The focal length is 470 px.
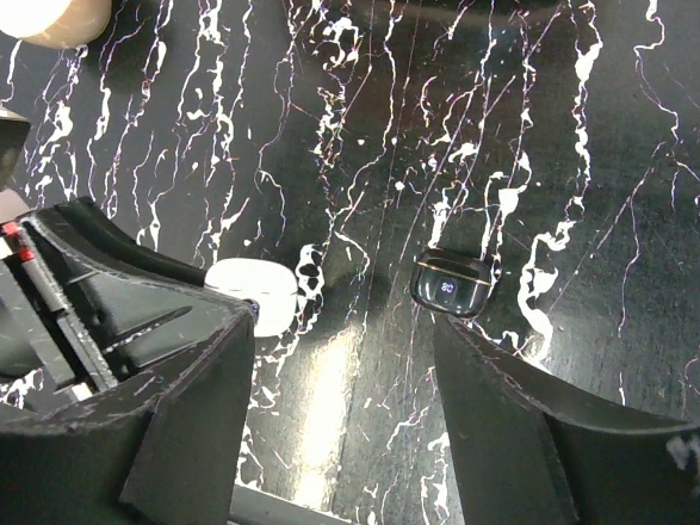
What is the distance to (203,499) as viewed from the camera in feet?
0.322

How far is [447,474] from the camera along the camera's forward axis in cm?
32.9

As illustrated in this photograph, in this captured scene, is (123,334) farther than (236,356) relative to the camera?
Yes

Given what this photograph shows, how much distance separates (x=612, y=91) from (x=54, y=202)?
503 mm

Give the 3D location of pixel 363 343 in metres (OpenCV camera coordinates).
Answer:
(0.010, 0.061, 0.356)

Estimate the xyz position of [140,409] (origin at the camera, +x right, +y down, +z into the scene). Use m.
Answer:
(-0.034, 0.024, 0.076)

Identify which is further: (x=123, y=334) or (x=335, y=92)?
(x=335, y=92)

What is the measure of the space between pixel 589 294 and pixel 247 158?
28.7 centimetres

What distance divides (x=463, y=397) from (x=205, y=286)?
0.188 meters

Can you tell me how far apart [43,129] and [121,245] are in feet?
1.014

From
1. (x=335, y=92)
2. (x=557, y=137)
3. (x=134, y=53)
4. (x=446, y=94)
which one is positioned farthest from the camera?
(x=134, y=53)

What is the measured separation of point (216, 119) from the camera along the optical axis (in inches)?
16.32

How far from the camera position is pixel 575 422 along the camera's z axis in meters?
0.064

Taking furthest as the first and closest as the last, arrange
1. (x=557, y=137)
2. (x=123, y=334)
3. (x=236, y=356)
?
(x=557, y=137) > (x=123, y=334) > (x=236, y=356)

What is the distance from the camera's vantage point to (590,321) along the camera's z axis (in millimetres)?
311

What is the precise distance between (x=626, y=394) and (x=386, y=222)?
19.9 centimetres

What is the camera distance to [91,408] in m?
0.078

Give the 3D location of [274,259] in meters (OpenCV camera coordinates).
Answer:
(-0.062, -0.002, 0.385)

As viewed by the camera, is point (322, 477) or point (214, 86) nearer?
point (322, 477)

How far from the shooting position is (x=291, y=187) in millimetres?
386

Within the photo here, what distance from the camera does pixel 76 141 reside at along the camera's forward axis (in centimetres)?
46.3

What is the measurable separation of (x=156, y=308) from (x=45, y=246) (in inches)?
2.34

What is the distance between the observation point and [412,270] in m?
0.350
